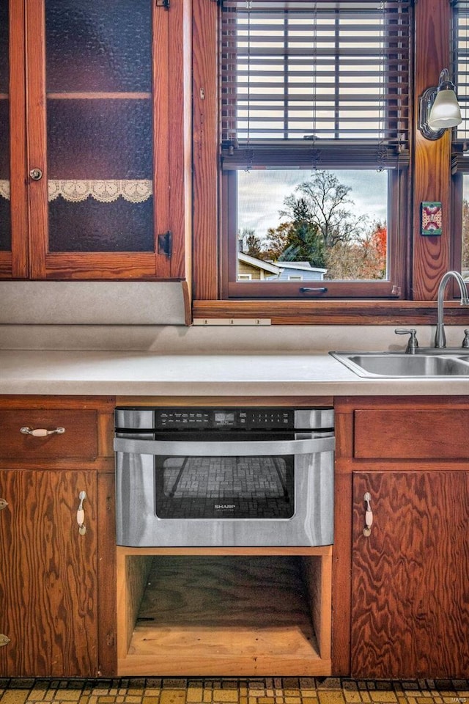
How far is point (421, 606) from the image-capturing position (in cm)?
151

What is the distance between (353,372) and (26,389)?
3.07 feet

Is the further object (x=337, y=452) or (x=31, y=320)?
(x=31, y=320)

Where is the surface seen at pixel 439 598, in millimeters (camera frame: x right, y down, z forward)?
(579, 697, 1508)

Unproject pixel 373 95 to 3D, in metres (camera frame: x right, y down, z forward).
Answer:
(0.55, -1.01, 2.10)

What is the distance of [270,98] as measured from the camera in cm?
210

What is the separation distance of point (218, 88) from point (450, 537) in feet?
5.87

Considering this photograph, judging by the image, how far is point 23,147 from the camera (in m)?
1.72

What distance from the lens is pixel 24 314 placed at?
6.77 ft

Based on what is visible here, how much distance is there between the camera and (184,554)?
4.92ft

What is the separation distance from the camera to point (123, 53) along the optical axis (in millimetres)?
1714

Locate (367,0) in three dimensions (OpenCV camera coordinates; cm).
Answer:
(52, -137, 208)

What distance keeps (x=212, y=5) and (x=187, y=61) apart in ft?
1.37

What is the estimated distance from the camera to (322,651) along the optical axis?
1515 millimetres

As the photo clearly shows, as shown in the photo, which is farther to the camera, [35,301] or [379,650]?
[35,301]

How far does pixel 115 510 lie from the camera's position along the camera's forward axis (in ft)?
4.91

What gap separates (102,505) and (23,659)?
0.50 meters

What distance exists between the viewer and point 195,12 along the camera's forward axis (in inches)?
80.8

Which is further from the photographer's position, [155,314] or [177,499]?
[155,314]

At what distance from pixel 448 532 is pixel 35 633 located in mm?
1203

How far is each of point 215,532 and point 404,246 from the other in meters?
1.36
